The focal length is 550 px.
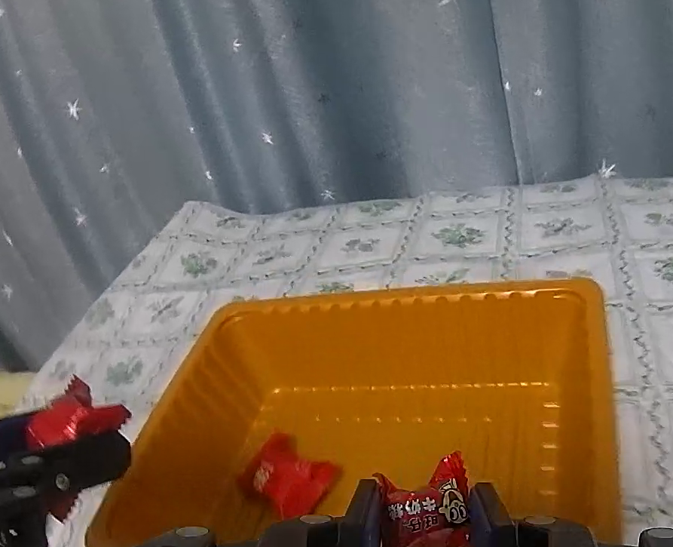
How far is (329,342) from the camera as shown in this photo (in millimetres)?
391

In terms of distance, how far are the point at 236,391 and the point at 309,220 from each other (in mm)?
306

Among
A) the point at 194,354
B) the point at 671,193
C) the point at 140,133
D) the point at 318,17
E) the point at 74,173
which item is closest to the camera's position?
the point at 194,354

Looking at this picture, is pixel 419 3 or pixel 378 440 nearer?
pixel 378 440

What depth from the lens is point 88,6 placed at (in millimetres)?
633

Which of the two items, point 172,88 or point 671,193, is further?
point 172,88

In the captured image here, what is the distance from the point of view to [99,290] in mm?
911

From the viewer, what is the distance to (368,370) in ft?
1.27

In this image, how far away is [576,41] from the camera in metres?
0.54

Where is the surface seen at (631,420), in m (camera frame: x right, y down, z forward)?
(0.176, 0.085, 0.297)

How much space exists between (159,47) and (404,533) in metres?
0.68

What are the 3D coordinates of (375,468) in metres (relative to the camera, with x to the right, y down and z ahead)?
(0.023, 0.119, 0.333)

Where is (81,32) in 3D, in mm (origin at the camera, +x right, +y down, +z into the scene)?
(-350, -332, 658)

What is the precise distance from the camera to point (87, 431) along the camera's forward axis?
0.20 metres

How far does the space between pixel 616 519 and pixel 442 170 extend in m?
0.48

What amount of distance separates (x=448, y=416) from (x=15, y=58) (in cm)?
78.2

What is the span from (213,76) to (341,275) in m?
0.33

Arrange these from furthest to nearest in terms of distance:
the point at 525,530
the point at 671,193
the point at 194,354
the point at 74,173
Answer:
the point at 74,173 > the point at 671,193 > the point at 194,354 > the point at 525,530

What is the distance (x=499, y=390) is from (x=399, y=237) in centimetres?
24.6

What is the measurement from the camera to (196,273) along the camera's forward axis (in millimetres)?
634

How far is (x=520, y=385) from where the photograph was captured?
0.35 metres

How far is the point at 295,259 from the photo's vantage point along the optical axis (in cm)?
58.9

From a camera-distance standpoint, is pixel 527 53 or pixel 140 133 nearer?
pixel 527 53
